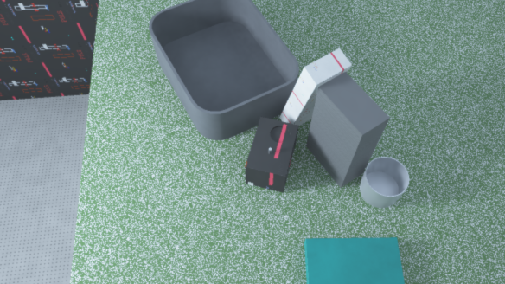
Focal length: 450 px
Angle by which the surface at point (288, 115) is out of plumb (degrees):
0
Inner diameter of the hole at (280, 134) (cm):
3
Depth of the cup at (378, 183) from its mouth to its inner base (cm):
5
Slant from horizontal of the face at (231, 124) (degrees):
90
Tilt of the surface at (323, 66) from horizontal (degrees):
13
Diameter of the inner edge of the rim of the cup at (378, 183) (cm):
7
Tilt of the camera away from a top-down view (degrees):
30
